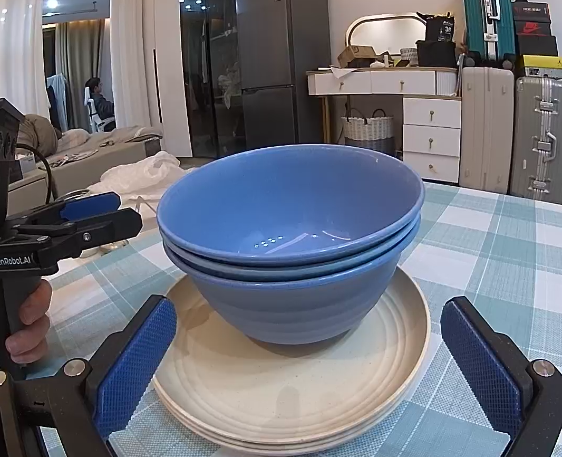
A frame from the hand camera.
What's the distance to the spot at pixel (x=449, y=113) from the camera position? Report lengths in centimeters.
168 cm.
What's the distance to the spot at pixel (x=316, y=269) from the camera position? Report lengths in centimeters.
15 cm.
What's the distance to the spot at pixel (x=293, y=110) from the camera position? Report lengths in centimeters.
231 cm.
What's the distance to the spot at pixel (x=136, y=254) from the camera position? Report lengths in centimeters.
45 cm.
